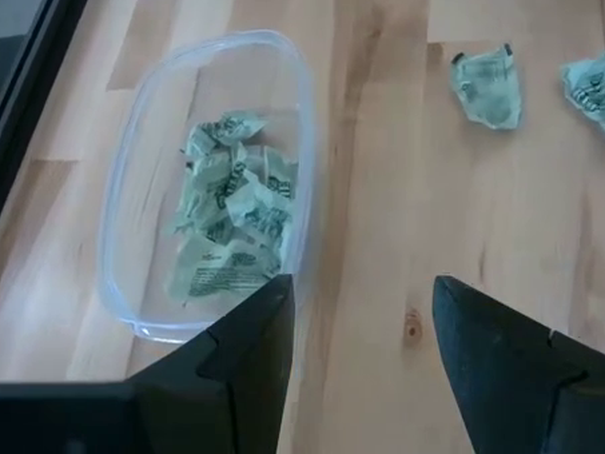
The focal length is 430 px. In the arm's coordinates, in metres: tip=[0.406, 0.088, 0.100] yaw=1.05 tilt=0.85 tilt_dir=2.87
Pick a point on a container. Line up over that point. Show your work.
Container: at (243, 72)
Where the gripper would land: (407, 352)
Offset right in the image: about -0.084 m
Offset up in the image: about 0.170 m
Image right, in the arm's axes = (cos(yaw), sin(yaw)) = (cos(1.05), sin(1.05)) = (0.498, 0.867)
Image up, in the arm's axes = (-sin(yaw), cos(yaw)) = (-0.867, 0.498)
Move = offset right * image right + offset up * image up = -0.084 * (0.498, 0.867) + 0.170 * (-0.867, 0.498) = (-0.189, 0.012) m
Target = tip + move = (0.406, 0.088) + (-0.189, 0.012) = (0.217, 0.100) m
Length of the move = sqrt((-0.189)^2 + 0.012^2) = 0.189 m
Lined up before moving (within 0.02 m)? 0.189 >= 0.02, so no
